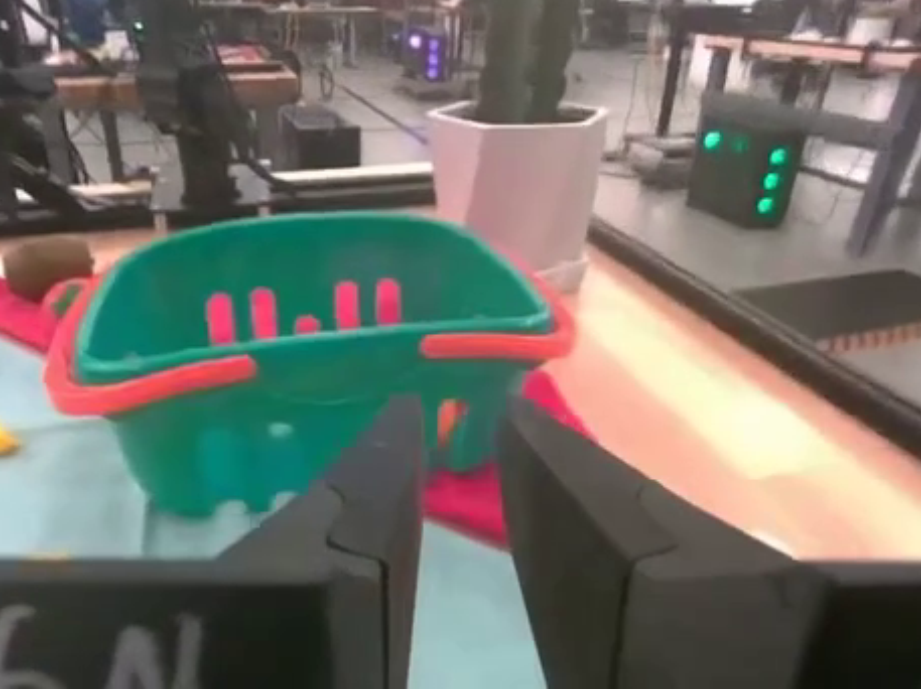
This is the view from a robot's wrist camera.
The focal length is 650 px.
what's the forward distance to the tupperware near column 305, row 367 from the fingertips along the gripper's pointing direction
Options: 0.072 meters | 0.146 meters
0.146 meters
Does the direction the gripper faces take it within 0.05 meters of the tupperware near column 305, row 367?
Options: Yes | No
No
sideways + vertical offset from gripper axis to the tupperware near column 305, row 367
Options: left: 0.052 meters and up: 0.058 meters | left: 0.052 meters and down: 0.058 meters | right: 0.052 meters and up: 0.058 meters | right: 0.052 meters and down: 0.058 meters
left: 0.052 meters and down: 0.058 meters
